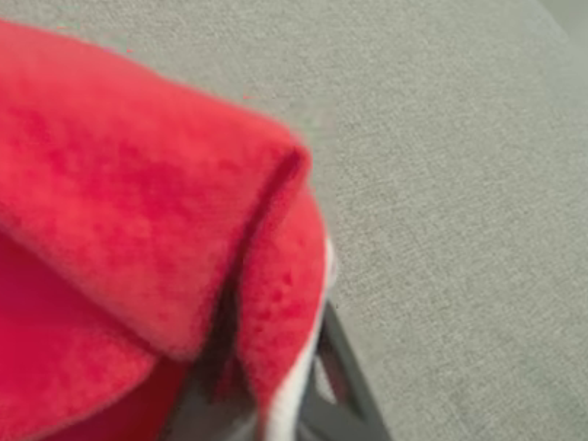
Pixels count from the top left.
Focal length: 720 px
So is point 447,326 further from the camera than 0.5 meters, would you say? No.
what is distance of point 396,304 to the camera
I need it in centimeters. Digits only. 27.2
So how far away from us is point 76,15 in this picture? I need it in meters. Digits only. 0.269
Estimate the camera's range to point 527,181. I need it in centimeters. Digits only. 37.9
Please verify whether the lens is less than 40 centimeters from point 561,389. Yes.
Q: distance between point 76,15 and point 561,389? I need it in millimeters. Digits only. 247
